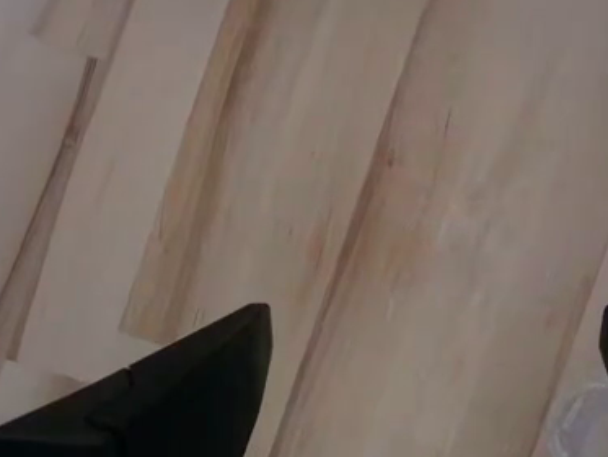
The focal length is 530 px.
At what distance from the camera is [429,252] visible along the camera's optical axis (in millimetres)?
271

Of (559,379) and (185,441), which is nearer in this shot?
(185,441)

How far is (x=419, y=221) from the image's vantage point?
0.887ft

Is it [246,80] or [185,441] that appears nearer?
[185,441]

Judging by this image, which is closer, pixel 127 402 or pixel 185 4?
pixel 127 402

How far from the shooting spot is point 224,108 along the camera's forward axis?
27.3 cm

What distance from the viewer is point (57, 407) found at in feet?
0.227

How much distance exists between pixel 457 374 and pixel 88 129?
22.3 cm

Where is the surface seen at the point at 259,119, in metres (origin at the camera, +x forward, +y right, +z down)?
(0.272, -0.021, -0.054)

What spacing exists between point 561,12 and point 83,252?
27.3 cm

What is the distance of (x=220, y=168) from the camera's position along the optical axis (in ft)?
0.899

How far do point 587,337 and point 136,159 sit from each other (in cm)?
25.4

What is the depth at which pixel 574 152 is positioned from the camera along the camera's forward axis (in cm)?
26.5

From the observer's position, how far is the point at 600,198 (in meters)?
0.265

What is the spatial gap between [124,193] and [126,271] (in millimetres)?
39

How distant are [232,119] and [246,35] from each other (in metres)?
0.042

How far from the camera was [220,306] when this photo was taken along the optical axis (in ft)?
0.907

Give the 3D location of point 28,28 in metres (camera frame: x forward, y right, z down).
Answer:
(0.276, -0.128, -0.094)

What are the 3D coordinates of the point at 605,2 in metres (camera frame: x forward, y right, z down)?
(0.262, 0.161, -0.122)

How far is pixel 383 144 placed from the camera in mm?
270

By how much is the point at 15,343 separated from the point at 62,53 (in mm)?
142
